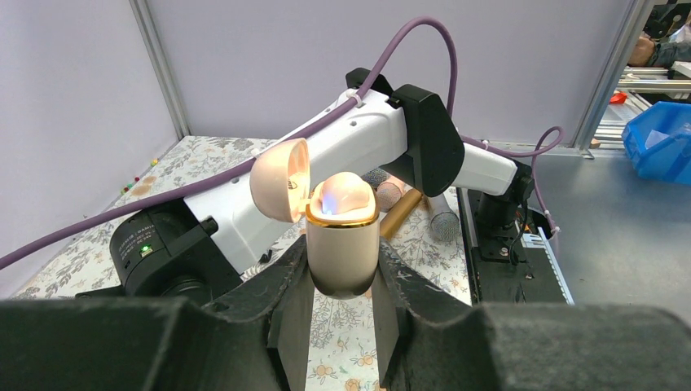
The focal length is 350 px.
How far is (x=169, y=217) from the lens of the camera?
24.3 cm

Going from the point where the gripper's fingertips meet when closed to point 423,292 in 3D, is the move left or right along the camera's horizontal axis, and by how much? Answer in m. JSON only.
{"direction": "right", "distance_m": 0.021}

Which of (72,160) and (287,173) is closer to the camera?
(287,173)

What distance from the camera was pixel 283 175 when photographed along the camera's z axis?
0.315ft

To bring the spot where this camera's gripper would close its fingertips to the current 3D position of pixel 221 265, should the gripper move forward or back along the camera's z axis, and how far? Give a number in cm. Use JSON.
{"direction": "forward", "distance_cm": 8.7}

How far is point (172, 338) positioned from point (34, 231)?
0.77m

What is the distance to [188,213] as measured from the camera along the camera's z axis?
0.25m

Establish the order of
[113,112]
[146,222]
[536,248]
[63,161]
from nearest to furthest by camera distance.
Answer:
1. [146,222]
2. [536,248]
3. [63,161]
4. [113,112]

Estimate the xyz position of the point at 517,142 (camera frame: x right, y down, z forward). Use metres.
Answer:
(0.427, -0.141, 0.873)

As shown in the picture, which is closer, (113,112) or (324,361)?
(324,361)

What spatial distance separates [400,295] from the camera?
0.08 metres

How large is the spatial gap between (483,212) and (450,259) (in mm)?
108

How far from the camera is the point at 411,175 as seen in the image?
33.8 cm

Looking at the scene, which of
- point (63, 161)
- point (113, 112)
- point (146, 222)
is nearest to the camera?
point (146, 222)

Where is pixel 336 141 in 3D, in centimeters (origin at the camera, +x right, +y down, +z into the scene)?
(-0.8, -4.4, 26.5)

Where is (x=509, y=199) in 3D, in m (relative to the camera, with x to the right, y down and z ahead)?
(0.256, 0.000, 0.550)

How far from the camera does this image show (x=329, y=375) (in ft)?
1.42

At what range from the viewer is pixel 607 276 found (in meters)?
0.53

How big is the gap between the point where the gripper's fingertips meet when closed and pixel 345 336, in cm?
36.5

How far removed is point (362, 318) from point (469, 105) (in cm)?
58.5

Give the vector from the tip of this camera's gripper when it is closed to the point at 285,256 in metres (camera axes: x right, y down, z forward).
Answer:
(-0.018, 0.000, -0.033)

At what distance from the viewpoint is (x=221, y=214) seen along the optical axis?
234 millimetres

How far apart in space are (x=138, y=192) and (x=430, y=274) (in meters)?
0.63

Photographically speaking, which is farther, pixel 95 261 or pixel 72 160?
pixel 72 160

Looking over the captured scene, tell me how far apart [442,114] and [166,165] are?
2.456 feet

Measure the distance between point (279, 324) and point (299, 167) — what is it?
0.164 ft

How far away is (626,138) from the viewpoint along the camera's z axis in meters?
0.79
